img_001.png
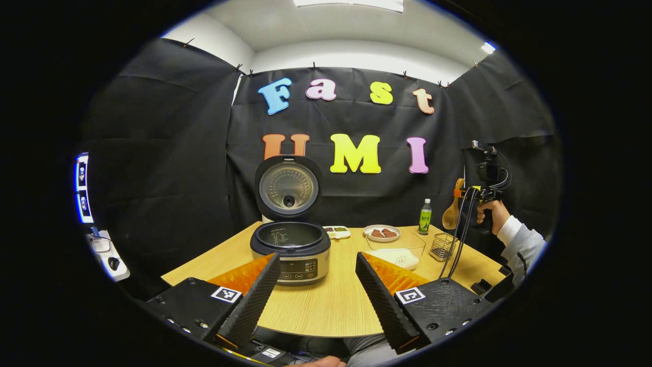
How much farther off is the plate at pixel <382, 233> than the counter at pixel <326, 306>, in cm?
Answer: About 45.6 cm
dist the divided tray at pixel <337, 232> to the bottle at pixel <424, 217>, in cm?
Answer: About 44.1 cm
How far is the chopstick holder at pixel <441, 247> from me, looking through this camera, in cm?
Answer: About 41.5 cm
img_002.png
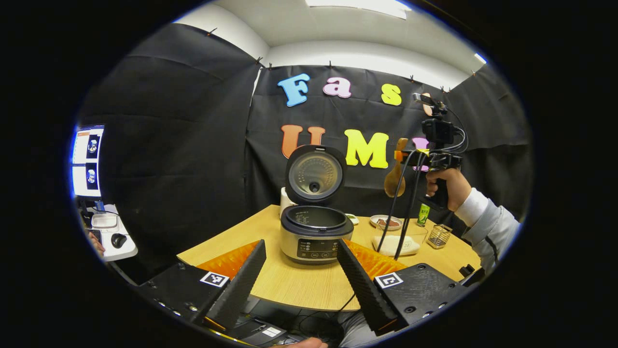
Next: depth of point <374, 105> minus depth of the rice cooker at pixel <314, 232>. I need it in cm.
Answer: About 61.4 cm
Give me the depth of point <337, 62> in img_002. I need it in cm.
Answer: About 97.8 cm
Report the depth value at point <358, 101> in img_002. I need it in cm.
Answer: About 98.2 cm
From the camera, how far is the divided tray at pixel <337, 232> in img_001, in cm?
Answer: About 75.5 cm
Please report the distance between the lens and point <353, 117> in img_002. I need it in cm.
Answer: About 99.4 cm
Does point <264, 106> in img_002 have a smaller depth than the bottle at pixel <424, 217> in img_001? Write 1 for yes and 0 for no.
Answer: 0
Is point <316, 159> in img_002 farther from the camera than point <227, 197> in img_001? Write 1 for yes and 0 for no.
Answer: 0
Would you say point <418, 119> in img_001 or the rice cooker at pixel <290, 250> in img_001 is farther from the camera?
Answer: Point <418, 119> in img_001
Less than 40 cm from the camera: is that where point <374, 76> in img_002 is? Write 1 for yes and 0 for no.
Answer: 0
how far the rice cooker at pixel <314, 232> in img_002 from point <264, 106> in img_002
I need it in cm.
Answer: About 107.2 cm
